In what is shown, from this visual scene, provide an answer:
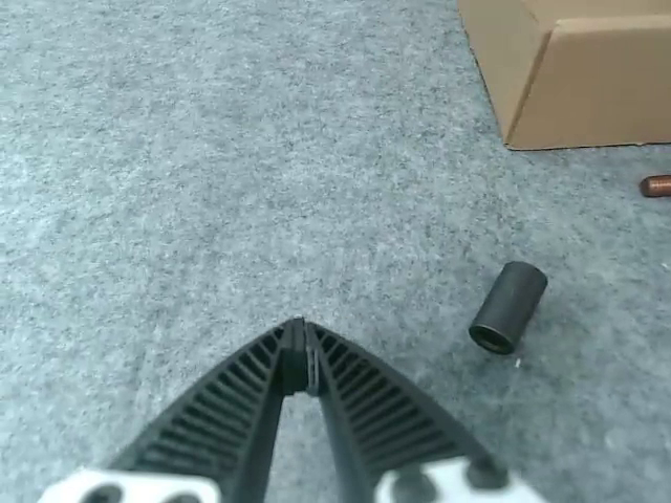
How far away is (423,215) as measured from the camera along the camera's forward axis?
219 mm

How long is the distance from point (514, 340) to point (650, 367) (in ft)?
0.186

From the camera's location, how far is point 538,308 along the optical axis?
0.194 meters

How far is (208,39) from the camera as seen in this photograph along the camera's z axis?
29.1cm

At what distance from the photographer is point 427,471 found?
7.7 cm

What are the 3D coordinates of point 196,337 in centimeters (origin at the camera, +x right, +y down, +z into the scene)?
(-5.6, 3.5, 19.1)

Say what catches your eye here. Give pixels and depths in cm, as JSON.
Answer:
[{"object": "sleeve", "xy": [509, 306], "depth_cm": 17.8}]

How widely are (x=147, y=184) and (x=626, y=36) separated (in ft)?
0.720

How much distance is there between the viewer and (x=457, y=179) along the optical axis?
0.230 meters

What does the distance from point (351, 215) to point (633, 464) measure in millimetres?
143

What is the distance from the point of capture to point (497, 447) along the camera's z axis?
0.167 metres

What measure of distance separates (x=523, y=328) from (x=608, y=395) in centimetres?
3.9

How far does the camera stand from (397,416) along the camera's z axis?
91mm

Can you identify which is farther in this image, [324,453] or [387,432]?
[324,453]

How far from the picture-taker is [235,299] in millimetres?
200

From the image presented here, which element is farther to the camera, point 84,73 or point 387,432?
point 84,73

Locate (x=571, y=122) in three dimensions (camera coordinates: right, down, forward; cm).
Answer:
(11.4, -6.2, 22.9)

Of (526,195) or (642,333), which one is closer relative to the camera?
(642,333)
